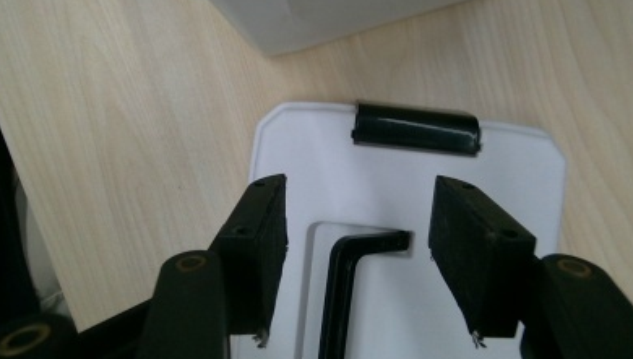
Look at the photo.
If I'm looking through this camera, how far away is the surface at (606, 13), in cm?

21.0

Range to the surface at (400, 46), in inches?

8.4

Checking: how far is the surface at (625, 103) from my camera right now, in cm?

21.5

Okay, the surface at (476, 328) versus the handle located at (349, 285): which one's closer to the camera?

surface at (476, 328)

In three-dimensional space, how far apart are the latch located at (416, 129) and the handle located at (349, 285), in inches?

3.6

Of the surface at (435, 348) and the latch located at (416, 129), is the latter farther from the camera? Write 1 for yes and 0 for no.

0

